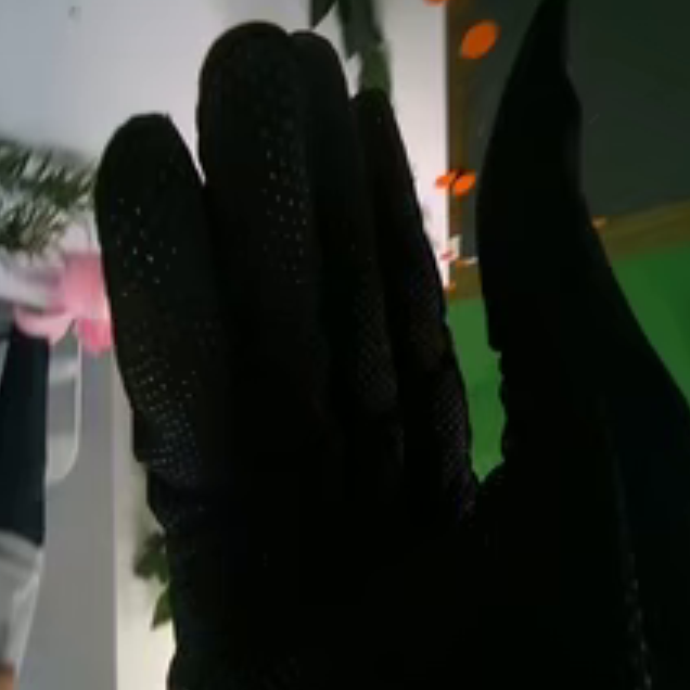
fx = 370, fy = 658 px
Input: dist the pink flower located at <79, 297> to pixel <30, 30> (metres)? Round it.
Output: I get 0.14 metres.
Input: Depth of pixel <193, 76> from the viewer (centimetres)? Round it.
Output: Approximately 14 centimetres.
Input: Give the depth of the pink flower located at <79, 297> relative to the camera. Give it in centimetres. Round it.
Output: It's roughly 24 centimetres from the lens.
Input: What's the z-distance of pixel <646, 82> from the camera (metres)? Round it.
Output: 0.18 metres, roughly.
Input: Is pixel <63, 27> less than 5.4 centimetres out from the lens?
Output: No
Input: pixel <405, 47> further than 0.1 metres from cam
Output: Yes
